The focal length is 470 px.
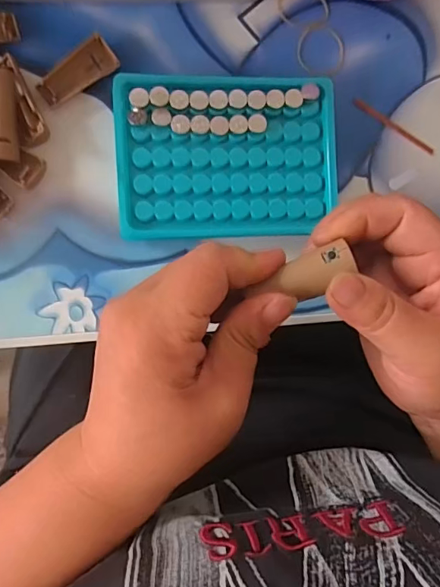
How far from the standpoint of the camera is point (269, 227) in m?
0.29

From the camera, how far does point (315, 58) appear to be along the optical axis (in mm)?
310

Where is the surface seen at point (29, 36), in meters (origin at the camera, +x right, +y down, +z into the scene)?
(-0.113, -0.153, 0.283)

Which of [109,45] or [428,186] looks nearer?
[109,45]

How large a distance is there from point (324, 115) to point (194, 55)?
0.295 ft

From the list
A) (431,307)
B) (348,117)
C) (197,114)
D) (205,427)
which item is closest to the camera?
(205,427)

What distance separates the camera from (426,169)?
32.2 cm

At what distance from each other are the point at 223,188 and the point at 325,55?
11.6cm

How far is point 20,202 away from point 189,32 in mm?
150

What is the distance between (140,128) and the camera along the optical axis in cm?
27.7

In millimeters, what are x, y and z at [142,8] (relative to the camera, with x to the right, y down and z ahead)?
(-48, -178, 296)

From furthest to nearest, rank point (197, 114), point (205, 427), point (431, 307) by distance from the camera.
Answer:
1. point (197, 114)
2. point (431, 307)
3. point (205, 427)

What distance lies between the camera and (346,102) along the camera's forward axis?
0.31 m

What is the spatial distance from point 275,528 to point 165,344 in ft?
0.32

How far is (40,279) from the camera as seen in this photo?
28.4cm

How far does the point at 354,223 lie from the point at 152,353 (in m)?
0.10

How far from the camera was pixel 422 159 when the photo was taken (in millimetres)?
322

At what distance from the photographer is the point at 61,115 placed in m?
0.29

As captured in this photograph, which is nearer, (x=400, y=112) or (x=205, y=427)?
(x=205, y=427)

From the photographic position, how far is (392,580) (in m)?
0.18

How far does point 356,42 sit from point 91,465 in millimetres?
302

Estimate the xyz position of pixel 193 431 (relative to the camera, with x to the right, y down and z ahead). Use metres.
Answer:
(-0.010, 0.055, 0.185)

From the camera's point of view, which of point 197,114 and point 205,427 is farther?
point 197,114
